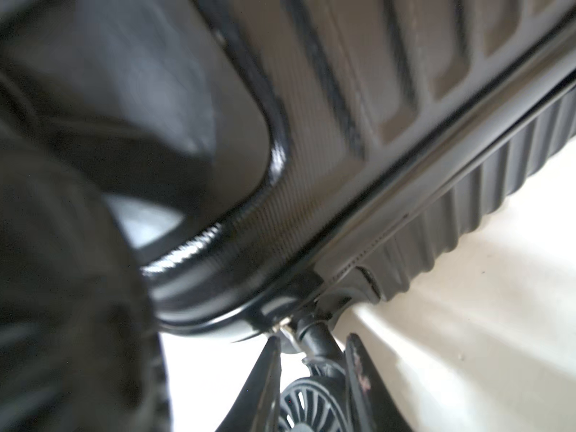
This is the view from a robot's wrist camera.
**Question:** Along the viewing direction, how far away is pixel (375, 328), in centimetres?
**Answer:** about 16.0 centimetres

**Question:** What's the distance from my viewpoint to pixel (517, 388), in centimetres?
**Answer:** about 11.0 centimetres

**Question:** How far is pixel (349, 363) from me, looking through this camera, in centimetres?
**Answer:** about 8.2 centimetres

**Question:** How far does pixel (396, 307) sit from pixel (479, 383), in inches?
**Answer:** about 2.1 inches

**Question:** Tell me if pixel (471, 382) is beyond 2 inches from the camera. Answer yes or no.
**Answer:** yes

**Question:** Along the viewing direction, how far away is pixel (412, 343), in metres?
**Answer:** about 0.144 metres

